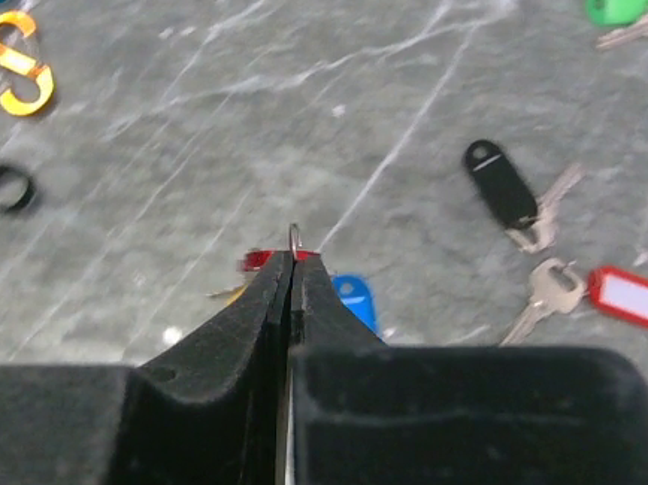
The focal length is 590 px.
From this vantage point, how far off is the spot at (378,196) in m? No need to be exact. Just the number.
0.28
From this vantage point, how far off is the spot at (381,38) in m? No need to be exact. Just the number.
0.29
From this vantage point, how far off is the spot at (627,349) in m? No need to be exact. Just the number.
0.28
